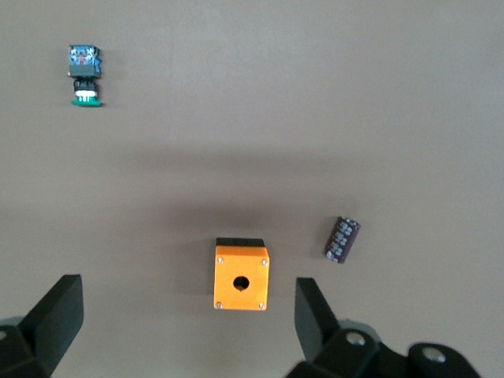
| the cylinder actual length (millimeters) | 67 |
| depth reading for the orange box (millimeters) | 489 |
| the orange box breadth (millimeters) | 73 |
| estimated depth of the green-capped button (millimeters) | 477 |
